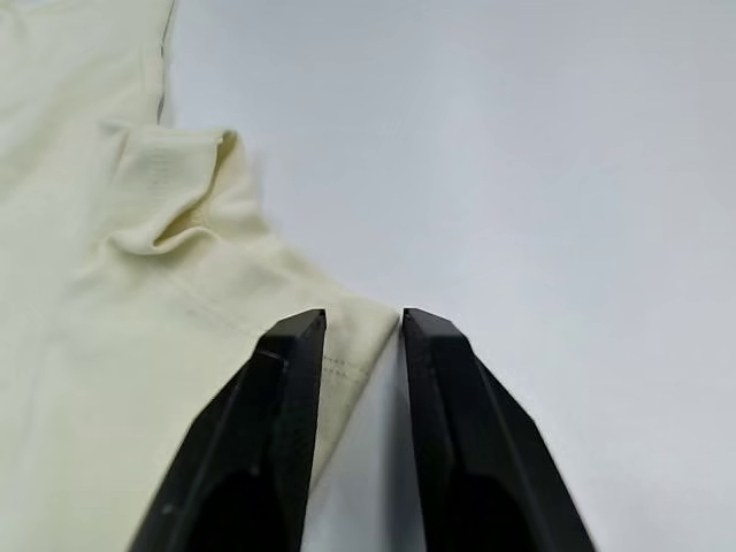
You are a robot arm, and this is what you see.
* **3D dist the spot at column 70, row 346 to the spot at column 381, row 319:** 10.6 centimetres.
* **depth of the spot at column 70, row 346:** 11.8 centimetres.
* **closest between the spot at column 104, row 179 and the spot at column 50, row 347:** The spot at column 50, row 347.
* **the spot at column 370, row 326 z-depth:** 10.2 centimetres.
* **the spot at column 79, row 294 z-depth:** 12.3 centimetres.
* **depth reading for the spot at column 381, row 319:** 10.3 centimetres.
